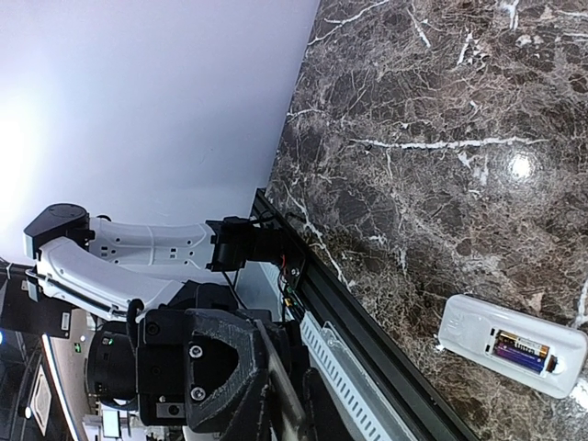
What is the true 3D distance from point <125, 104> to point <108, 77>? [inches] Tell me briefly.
In the real scene, point <125, 104> and point <108, 77> are separated by 2.7 in, point to point.
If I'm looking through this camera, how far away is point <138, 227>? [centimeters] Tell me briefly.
Point <138, 227> sits 43.0 cm from the camera.
